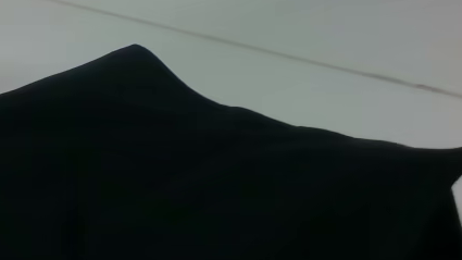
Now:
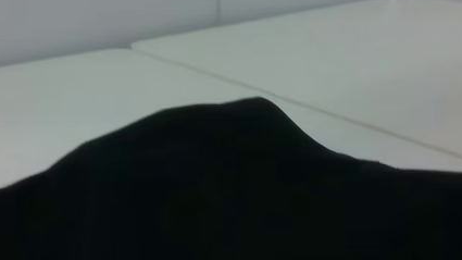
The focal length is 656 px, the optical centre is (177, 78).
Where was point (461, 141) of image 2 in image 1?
[302, 42]
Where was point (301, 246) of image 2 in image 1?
[132, 179]
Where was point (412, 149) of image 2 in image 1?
[254, 56]
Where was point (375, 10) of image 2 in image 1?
out of view
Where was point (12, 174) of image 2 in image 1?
out of view
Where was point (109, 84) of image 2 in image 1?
out of view
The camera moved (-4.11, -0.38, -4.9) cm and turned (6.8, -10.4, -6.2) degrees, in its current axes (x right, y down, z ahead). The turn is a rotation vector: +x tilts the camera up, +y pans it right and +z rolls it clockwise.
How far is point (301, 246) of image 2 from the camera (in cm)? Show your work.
Same point in image 1: (132, 179)
Lens distortion: small
Without the rotation = (132, 179) rotated by (-6.8, 10.4, 6.2) degrees = (236, 262)
Shift in x = 236 - 301 = -65 px
Pixels from centre = 236 - 177 = 59 px
Depth = (focal length × move right - pixels from centre × move ahead) / shift = (656 × (-4.11) - 59 × (-4.9)) / (-65) = (-2696.16 - (-289.1)) / (-65) = -2407.06 / (-65) = 37.0 cm
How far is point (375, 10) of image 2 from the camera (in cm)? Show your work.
Same point in image 1: out of view, so can't triangulate
Depth ≈ 111.9 cm
